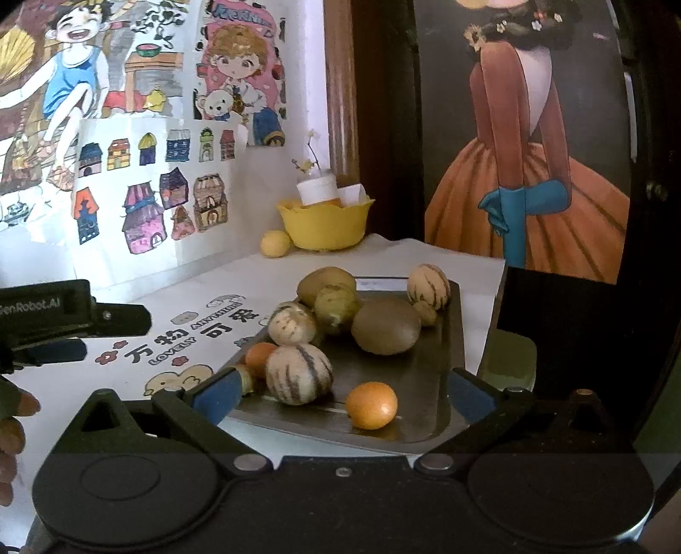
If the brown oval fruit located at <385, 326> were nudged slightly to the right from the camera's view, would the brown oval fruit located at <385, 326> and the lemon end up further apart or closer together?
further apart

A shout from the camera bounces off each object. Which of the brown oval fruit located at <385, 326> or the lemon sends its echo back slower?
the lemon

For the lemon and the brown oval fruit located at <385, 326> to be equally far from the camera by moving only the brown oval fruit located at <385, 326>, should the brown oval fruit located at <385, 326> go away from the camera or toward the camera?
away from the camera

